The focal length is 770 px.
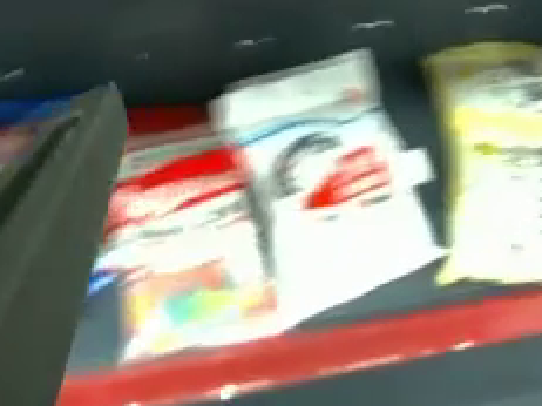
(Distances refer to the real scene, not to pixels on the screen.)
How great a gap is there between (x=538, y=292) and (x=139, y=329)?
0.31m

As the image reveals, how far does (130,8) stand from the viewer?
2.324 ft

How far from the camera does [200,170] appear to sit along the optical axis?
2.175 feet

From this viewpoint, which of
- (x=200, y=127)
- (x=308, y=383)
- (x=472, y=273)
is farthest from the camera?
(x=308, y=383)

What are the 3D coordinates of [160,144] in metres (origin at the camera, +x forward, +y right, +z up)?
(0.723, -0.098, 0.054)

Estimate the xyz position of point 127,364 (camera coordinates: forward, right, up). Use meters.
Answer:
(0.608, -0.104, -0.120)

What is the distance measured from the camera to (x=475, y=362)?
38.70 inches

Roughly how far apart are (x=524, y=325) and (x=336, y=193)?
0.19 meters

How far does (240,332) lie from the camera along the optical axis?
0.61 meters

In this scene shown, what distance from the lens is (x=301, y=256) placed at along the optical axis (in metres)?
0.63

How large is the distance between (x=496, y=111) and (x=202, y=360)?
1.143 feet

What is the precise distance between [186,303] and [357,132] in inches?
8.00

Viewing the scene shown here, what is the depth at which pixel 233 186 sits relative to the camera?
2.110ft

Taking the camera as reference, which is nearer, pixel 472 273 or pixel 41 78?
pixel 472 273

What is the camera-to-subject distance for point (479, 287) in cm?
61.2

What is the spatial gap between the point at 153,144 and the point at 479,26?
345 millimetres

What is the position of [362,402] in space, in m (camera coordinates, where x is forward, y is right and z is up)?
(0.972, 0.117, -0.247)

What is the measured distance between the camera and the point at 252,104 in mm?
686

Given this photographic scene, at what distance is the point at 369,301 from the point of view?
24.36 inches

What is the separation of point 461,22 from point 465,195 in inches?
8.28

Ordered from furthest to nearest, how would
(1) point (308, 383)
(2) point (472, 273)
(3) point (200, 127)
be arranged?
(1) point (308, 383)
(3) point (200, 127)
(2) point (472, 273)

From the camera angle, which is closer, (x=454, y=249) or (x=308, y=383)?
(x=454, y=249)
